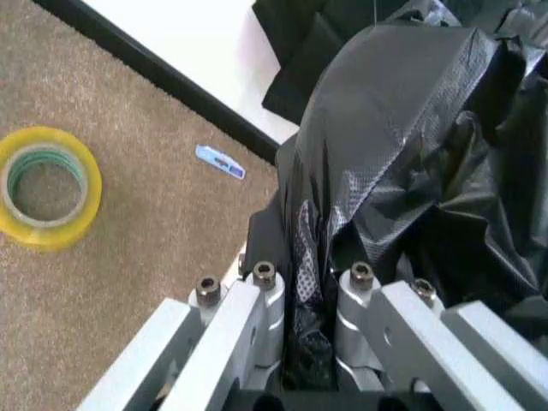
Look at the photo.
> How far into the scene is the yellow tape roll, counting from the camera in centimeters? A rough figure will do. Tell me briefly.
Close to 37 centimetres.
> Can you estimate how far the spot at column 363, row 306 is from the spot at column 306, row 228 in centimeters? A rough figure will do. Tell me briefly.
Around 3 centimetres.
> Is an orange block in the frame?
No.
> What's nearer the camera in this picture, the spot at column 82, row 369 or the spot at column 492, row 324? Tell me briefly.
The spot at column 492, row 324 is closer to the camera.
